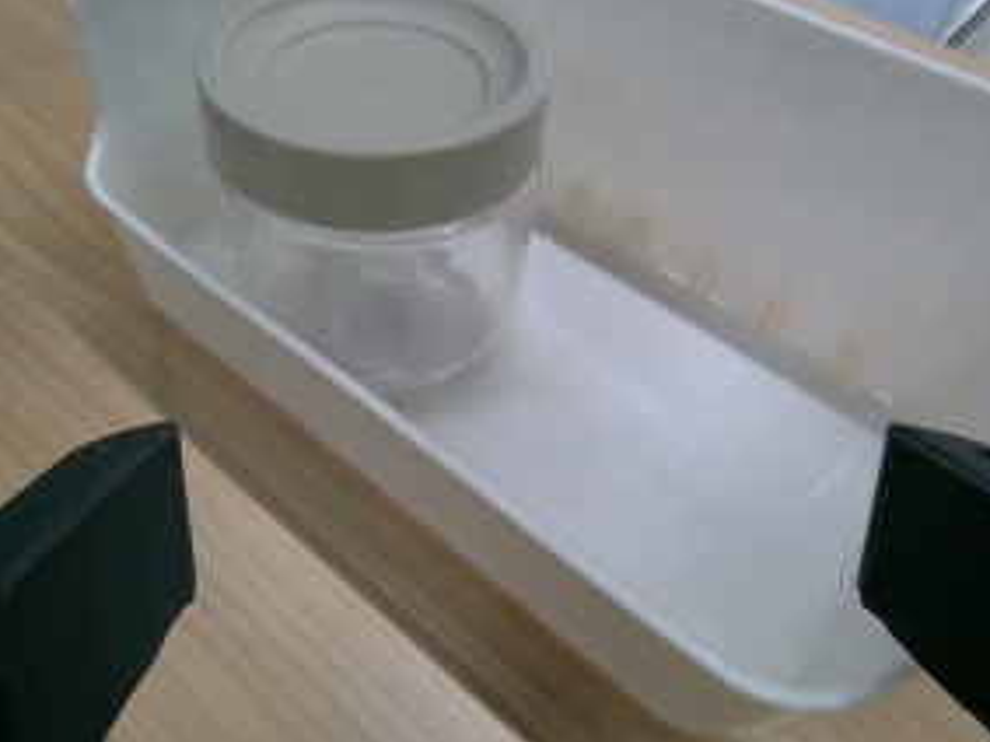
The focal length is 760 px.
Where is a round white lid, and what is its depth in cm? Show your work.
Location: (372, 89)
Opposite edges: (204, 112), (543, 112)
Span in pixels = 543 - 204 = 339 px
Real span ~ 7.0 cm
Distance from the camera = focal length * real span / span in pixels = 760 * 7.0 / 339 = 15.7 cm
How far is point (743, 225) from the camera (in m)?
0.23
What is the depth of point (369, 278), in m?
0.17
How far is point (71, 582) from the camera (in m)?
0.07
